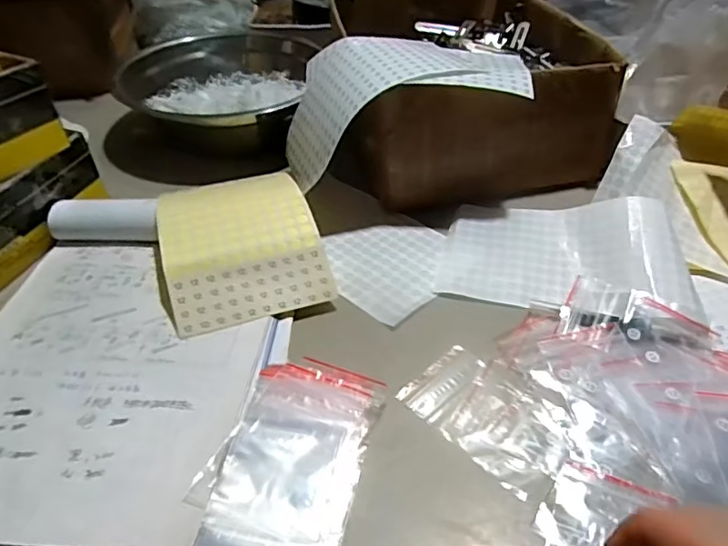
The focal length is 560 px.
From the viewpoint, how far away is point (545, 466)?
13.55 inches

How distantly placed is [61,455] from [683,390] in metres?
0.409

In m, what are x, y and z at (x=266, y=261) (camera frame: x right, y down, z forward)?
(-0.077, -0.009, 0.456)

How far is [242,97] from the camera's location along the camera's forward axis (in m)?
0.629

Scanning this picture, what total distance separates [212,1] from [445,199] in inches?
19.72

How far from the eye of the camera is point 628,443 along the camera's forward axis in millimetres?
348

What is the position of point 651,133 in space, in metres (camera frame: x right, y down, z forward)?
(0.285, -0.138, 0.535)

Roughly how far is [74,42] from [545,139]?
630 mm

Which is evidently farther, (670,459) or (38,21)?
(38,21)

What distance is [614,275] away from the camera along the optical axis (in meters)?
0.448

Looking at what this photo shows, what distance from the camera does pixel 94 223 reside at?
1.747ft

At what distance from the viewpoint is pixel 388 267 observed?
497 millimetres

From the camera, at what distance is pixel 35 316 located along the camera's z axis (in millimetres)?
447

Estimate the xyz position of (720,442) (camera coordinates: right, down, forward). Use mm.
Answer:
(232, 111, 341)

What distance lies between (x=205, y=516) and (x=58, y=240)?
308mm

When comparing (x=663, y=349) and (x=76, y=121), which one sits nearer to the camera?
(x=663, y=349)

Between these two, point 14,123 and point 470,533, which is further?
point 14,123

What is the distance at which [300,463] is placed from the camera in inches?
13.58

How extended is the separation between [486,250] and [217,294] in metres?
0.233

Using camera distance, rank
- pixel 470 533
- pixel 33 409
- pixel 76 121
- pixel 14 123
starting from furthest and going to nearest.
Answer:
pixel 76 121, pixel 14 123, pixel 33 409, pixel 470 533

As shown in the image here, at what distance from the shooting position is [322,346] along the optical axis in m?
0.421

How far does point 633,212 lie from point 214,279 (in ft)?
1.194

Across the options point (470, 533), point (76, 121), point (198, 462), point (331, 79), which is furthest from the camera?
point (76, 121)
